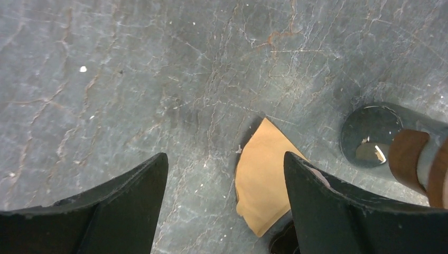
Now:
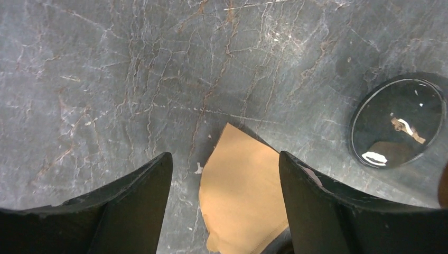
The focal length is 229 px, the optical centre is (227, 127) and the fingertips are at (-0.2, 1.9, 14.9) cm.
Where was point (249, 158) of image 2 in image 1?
[274, 146]
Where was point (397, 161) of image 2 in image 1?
[373, 163]
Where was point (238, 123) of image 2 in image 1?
[269, 120]
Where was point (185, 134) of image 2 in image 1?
[235, 123]
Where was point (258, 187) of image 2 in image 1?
[278, 168]
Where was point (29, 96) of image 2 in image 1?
[145, 85]
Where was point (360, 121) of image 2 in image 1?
[348, 130]
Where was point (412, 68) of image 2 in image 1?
[380, 100]
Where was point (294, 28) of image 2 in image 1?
[309, 66]
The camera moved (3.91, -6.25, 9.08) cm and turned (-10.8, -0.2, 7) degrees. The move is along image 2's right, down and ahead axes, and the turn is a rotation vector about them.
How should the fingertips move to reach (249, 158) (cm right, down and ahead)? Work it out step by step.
Match in image 1: (274, 146)
Lens distortion: small
Without the rotation = (274, 146) rotated by (10.8, 0.2, -7) degrees = (274, 97)
Parallax in y = 97 − 158 = -61 px
Pixels from centre = 97 − 127 = -30 px
Depth = (focal length × move down − pixels from centre × move ahead) / parallax = (229 × (-6.25) − (-30) × 9.08) / (-61) = (-1431.25 − (-272.4)) / (-61) = -1158.85 / (-61) = 19.0 cm
Right of the camera = (x − centre x) × depth / focal length = (249 − 227) × 19.0 / 229 = 1.8 cm
Down from the camera = (y − centre y) × depth / focal length = (158 − 127) × 19.0 / 229 = 2.6 cm
Offset = (right, down, depth) − fingertips = (1.8, 2.6, 19.0) − (-0.2, 1.9, 14.9) = (2.0, 0.7, 4.1) cm
Between the fingers? no
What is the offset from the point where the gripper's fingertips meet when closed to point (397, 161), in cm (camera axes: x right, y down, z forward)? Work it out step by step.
Match in image 1: (373, 163)
Lens distortion: small
Without the rotation = (373, 163) rotated by (10.8, 0.2, -7) degrees = (374, 102)
Parallax in y = 102 − 161 = -59 px
Pixels from centre = 102 − 127 = -25 px
Depth = (focal length × move down − pixels from centre × move ahead) / parallax = (229 × (-6.25) − (-25) × 9.08) / (-59) = (-1431.25 − (-227)) / (-59) = -1204.25 / (-59) = 20.4 cm
Right of the camera = (x − centre x) × depth / focal length = (397 − 227) × 20.4 / 229 = 15.1 cm
Down from the camera = (y − centre y) × depth / focal length = (161 − 127) × 20.4 / 229 = 3.0 cm
Offset = (right, down, depth) − fingertips = (15.1, 3.0, 20.4) − (-0.2, 1.9, 14.9) = (15.3, 1.1, 5.5) cm
Between the fingers? no
